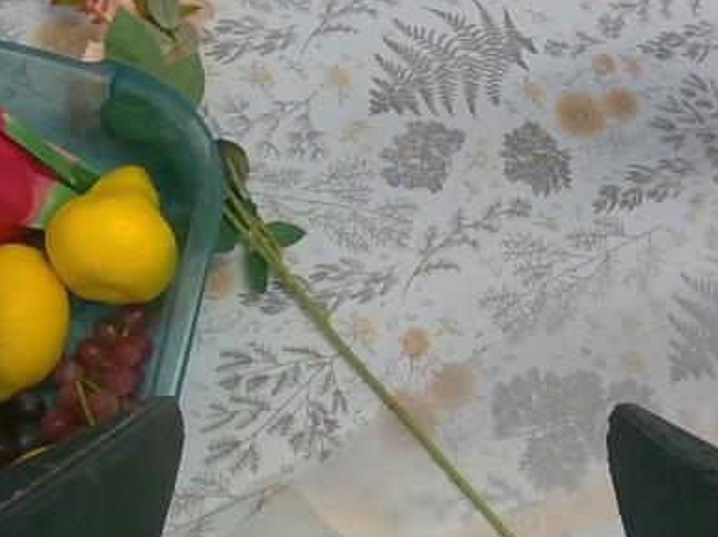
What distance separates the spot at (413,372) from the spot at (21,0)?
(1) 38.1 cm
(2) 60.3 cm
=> 1
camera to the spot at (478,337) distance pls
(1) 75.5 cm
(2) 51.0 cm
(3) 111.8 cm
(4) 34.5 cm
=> 2
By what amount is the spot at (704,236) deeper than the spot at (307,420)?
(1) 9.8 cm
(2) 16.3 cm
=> 1
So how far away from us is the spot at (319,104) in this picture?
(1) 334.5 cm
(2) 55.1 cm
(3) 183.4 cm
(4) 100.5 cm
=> 2
